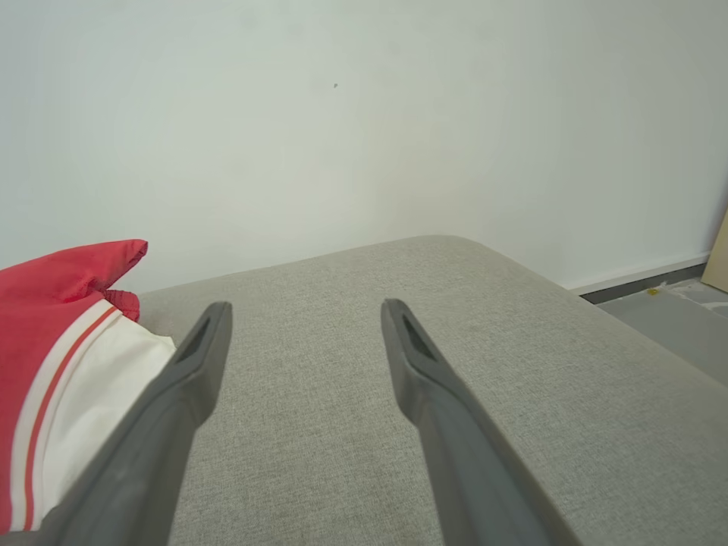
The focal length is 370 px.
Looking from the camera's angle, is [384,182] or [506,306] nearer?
[506,306]

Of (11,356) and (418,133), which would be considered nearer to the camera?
(11,356)

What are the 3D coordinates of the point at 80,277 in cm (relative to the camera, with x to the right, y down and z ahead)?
(-20.1, 0.2, 24.3)

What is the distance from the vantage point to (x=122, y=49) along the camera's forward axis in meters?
0.482

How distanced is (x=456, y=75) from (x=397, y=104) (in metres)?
0.104

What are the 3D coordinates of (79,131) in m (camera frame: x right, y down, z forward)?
(-0.403, -0.203, 0.496)

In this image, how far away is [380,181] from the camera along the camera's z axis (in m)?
0.660

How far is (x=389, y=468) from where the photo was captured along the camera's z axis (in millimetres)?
207

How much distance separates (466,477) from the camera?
0.213ft

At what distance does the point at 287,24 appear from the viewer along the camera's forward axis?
0.537 m

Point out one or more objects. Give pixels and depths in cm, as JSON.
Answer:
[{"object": "garment", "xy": [1, 380], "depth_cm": 17.7}]

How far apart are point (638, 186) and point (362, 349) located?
0.806 m

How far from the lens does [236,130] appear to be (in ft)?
1.845

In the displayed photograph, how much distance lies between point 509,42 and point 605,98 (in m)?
0.224

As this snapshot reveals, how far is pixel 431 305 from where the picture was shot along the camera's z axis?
0.355 metres

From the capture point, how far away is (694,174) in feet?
2.825

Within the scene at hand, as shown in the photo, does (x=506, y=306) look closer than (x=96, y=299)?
No

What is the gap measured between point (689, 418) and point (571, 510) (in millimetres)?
108
